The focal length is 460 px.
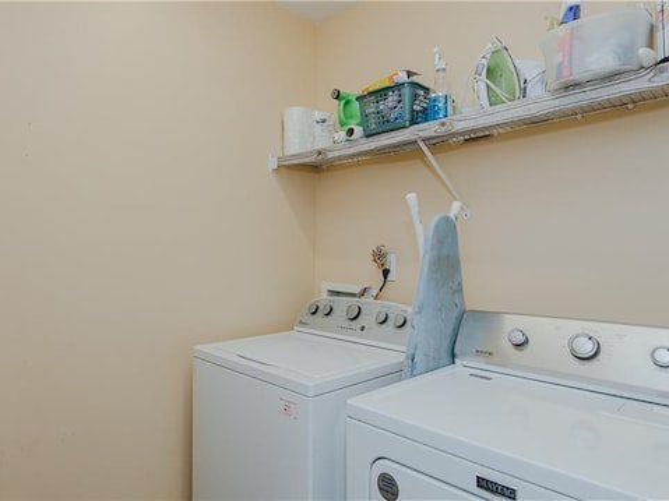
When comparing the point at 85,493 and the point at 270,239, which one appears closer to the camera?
the point at 85,493

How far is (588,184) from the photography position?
1.44 metres

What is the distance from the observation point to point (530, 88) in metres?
1.42

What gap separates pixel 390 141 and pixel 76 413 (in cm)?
144

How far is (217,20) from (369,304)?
1349 mm

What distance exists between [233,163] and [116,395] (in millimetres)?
1014

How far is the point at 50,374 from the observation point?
1.50 m

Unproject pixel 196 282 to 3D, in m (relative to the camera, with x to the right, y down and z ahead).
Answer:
(-0.56, 0.13, 1.86)

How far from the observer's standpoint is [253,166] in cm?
204

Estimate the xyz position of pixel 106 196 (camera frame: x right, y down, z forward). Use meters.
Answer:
(-0.80, -0.19, 1.62)

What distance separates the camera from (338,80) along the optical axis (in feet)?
7.36

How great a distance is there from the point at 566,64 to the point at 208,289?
147 centimetres

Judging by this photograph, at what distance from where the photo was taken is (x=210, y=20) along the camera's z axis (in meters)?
1.91

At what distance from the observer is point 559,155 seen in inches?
59.5

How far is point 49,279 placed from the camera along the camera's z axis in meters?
1.49

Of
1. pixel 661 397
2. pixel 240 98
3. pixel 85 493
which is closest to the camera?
pixel 661 397

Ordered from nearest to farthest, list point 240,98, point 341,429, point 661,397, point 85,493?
point 661,397 < point 341,429 < point 85,493 < point 240,98

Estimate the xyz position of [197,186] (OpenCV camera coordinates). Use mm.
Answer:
(-554, -260, 1859)

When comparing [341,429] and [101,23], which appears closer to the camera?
[341,429]

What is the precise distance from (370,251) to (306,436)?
3.25 ft

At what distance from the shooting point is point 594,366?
1176mm

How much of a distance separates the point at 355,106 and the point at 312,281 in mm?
876

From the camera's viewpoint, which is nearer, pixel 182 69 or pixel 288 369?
pixel 288 369
